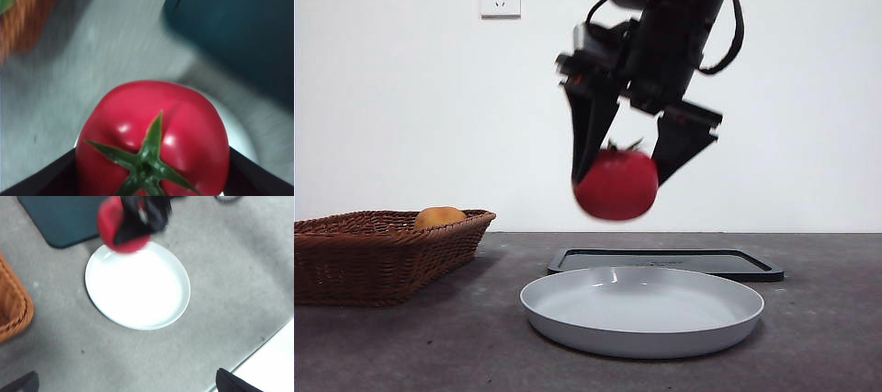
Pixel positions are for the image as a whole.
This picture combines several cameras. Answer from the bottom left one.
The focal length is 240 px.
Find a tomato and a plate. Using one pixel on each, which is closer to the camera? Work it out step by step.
Tomato: pixel (111, 225), depth: about 31.1 cm
Plate: pixel (140, 292), depth: about 42.4 cm
Depths: 31.1 < 42.4
Answer: tomato
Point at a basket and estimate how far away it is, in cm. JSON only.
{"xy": [5, 292], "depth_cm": 32.6}
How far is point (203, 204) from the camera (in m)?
0.577
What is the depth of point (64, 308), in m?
0.386
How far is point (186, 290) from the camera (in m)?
0.435
